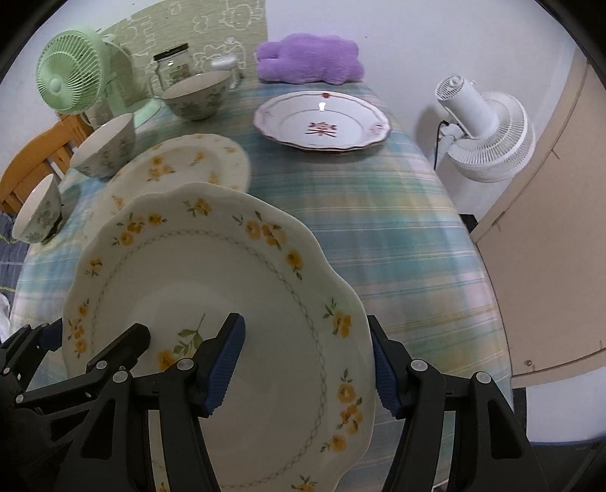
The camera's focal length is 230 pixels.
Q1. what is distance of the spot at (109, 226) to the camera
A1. 115 millimeters

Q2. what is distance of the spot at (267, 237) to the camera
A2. 115 millimeters

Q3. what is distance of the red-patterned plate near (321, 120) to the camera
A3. 290 millimeters

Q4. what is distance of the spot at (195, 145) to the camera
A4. 230 millimeters

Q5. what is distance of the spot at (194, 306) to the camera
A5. 127 millimeters

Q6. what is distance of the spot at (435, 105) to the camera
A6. 497 millimeters

